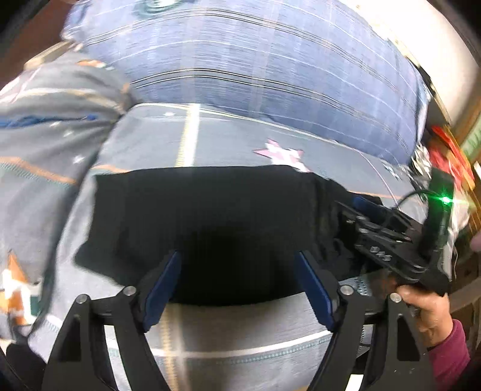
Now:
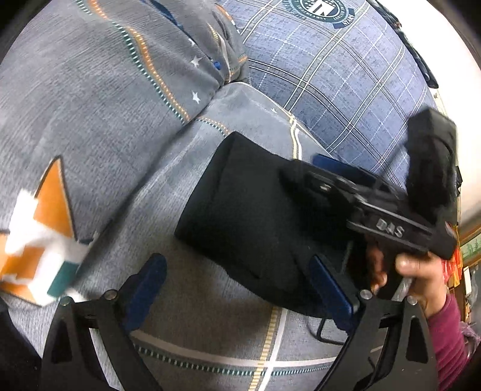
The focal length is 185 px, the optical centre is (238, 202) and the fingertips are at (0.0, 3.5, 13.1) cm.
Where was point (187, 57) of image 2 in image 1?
[58, 136]
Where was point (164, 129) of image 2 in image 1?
[56, 202]
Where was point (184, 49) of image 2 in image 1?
[53, 132]
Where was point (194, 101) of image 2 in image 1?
[77, 163]
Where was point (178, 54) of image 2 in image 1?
[50, 142]
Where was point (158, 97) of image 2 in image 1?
[46, 184]
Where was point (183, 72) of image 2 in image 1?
[59, 150]
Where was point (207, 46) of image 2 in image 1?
[75, 109]
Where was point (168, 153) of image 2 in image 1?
[69, 212]
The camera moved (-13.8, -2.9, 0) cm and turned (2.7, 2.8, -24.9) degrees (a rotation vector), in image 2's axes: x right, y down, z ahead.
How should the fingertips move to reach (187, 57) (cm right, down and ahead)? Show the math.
Match in image 1: (58, 136)
Lens distortion: too large to triangulate
Estimated depth ≈ 14.0 cm
Right of the camera ≈ -5.2 cm
Down from the camera ≈ -14.9 cm
Offset = (right, down, depth) - fingertips = (-5.2, -14.9, 14.0) - (0.0, 3.5, 13.1) = (-5.2, -18.4, 0.9) cm
Would the fingertips close on that exact spot? no
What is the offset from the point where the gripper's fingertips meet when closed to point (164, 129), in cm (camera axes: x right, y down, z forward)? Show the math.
Match in image 1: (56, 202)
Lens distortion: too large to triangulate
Estimated depth ≈ 12.3 cm
Right of the camera ≈ -5.5 cm
Down from the camera ≈ -5.5 cm
Offset = (right, down, depth) - fingertips = (-5.5, -5.5, 12.3) - (0.0, 3.5, 13.1) = (-5.5, -9.0, -0.8) cm
Would the fingertips close on that exact spot? no
